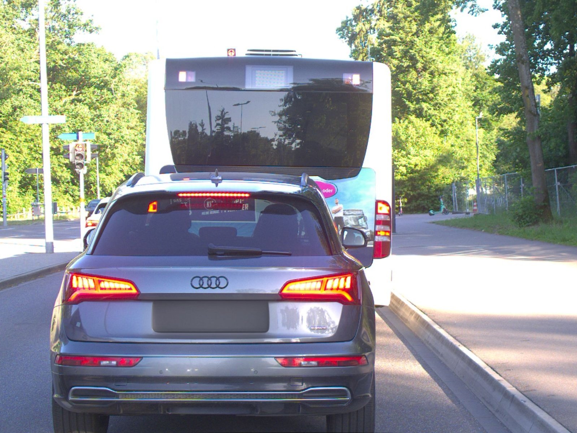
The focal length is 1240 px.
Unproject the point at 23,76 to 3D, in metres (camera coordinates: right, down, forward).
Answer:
(-14.71, -7.73, 68.61)

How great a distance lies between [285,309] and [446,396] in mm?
3109

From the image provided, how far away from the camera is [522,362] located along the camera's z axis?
9.90 m

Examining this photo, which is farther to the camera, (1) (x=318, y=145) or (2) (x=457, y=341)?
(1) (x=318, y=145)

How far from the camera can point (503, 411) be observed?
8.54 m

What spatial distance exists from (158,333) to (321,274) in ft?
3.03

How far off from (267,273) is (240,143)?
5906mm

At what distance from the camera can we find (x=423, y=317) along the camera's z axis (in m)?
14.2

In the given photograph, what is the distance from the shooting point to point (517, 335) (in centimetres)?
1172

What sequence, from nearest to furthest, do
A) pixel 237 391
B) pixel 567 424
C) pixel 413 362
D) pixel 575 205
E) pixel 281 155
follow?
pixel 237 391 < pixel 567 424 < pixel 413 362 < pixel 281 155 < pixel 575 205

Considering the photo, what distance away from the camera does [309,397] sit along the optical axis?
654cm

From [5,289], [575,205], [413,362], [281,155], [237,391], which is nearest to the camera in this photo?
[237,391]

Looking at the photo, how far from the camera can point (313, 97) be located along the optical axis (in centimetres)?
1237

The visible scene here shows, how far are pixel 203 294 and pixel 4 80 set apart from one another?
64.5m

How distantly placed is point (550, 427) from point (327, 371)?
163cm

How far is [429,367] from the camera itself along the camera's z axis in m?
11.0

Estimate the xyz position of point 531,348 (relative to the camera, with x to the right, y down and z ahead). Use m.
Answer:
(2.12, 1.14, 10.76)

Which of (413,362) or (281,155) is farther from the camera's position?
(281,155)

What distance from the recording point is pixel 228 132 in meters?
12.3

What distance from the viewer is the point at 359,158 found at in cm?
1232

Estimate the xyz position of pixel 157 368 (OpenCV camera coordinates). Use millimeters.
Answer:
(-687, 790, 6459)

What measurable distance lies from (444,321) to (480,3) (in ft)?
107

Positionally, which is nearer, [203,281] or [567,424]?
[203,281]
